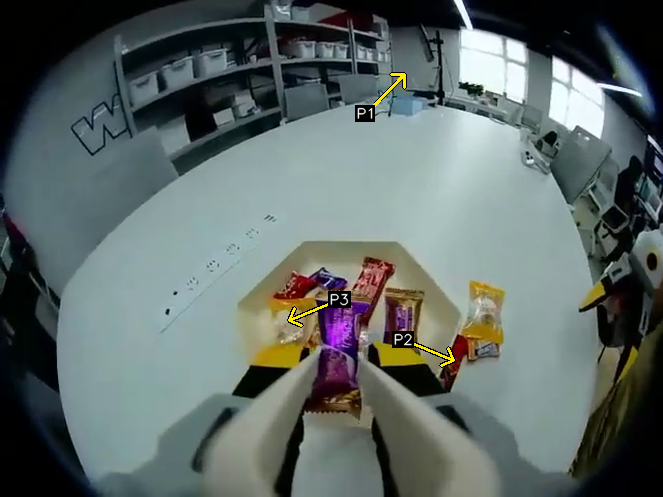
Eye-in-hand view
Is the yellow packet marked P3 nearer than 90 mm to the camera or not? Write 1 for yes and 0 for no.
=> 0
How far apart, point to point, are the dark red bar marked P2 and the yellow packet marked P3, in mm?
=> Around 159 mm
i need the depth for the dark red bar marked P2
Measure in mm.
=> Around 159 mm
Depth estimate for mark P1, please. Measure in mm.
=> Around 3009 mm
